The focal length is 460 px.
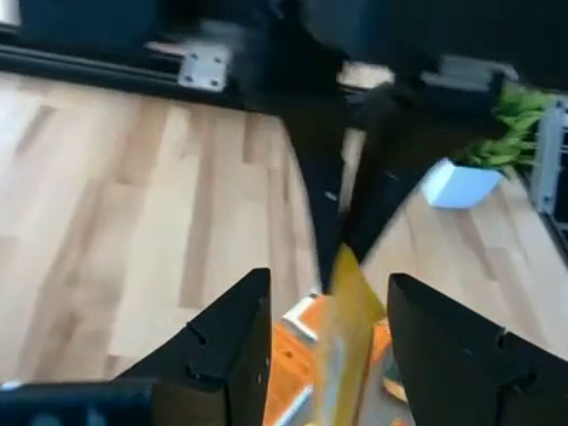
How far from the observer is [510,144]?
43.7 cm

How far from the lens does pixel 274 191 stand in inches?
18.95

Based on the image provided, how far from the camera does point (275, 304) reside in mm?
388

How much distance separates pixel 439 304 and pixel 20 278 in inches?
14.09

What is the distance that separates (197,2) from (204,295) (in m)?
0.28

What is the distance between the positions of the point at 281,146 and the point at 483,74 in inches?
16.39

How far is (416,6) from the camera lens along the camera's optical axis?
0.07 m

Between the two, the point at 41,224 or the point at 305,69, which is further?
the point at 41,224

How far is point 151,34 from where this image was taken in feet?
0.36

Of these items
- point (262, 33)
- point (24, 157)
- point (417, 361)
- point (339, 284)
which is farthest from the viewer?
point (24, 157)

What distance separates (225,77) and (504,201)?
1.221 feet

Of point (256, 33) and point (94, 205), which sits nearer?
point (256, 33)

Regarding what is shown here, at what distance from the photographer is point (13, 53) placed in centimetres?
52.3

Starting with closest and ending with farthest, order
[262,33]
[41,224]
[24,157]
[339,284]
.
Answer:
[262,33]
[339,284]
[41,224]
[24,157]

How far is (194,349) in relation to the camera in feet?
0.23

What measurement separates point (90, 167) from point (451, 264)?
0.37 metres

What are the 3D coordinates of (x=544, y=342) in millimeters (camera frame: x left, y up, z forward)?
(-241, -120, 418)

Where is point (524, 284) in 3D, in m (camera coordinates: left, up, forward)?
(-0.246, -0.073, 0.464)

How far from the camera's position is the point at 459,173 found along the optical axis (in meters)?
0.47

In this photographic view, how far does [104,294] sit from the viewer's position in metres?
0.36

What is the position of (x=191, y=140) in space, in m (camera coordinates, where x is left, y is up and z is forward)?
(0.101, 0.080, 0.509)

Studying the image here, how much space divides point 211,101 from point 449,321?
516 mm
